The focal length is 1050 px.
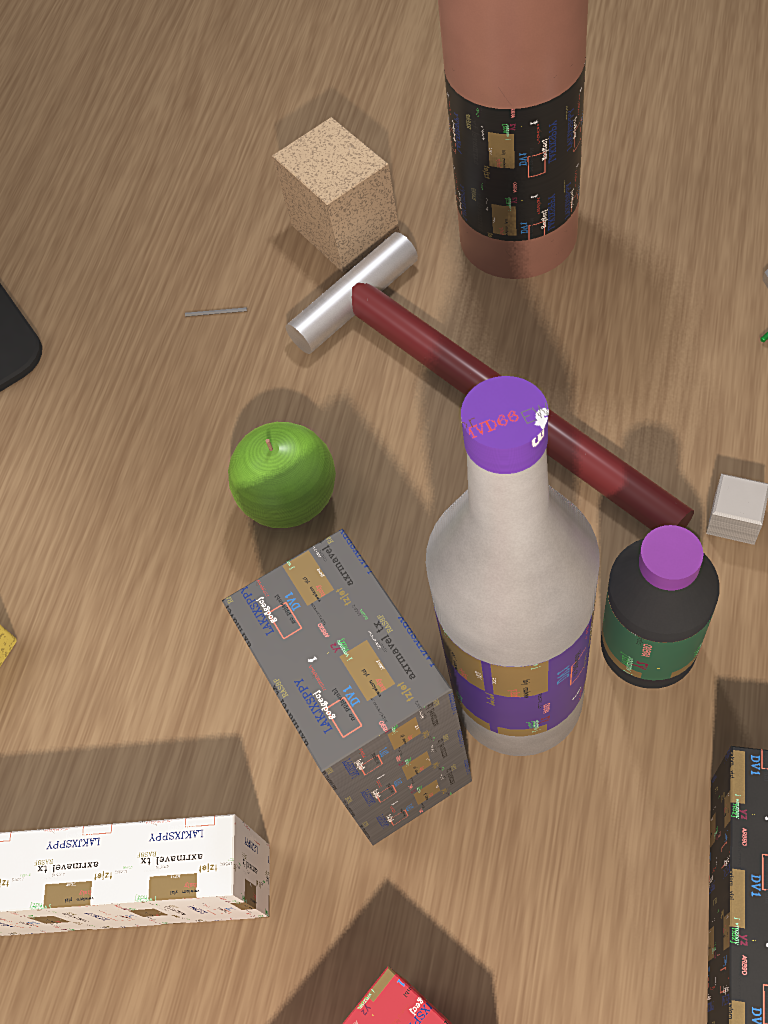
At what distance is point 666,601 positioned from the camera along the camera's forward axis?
20.91 inches

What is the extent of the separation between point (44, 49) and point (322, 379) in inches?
18.93

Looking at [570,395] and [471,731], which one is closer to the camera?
[471,731]

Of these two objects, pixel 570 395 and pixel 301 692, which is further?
pixel 570 395

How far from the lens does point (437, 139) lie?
0.852 metres

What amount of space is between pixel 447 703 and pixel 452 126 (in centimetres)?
40.0

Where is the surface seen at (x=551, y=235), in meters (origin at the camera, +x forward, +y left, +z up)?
(0.742, -0.118, 0.195)

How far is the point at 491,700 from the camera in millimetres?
527

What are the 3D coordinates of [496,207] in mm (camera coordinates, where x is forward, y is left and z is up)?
(714, -76, 207)

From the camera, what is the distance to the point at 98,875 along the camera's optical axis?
1.723 feet

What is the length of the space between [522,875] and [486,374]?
1.046ft

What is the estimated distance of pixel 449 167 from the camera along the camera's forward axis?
83.5 centimetres

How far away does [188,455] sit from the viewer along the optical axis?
29.00 inches

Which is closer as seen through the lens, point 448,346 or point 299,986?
point 299,986

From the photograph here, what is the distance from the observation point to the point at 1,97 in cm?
94.7

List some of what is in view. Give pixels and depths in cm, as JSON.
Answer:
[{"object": "box", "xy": [355, 684], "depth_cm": 46.8}, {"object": "bottle", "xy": [513, 579], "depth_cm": 42.5}]

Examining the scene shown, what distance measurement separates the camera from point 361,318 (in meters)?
0.759

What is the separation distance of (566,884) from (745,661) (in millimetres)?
167
